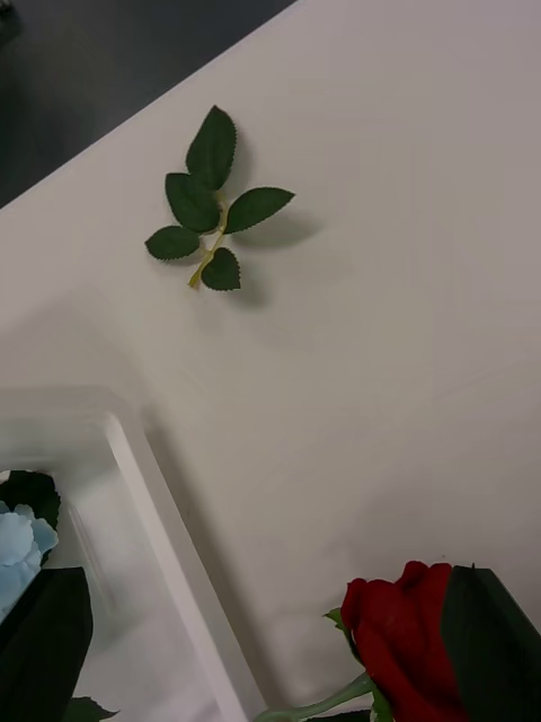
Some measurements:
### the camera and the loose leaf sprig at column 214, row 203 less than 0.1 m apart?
no

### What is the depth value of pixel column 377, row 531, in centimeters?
27.3

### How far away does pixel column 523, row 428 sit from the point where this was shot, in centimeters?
26.5

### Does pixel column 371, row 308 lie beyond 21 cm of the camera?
yes

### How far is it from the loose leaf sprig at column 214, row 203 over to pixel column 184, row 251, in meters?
0.041

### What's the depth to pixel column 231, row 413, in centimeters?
30.1

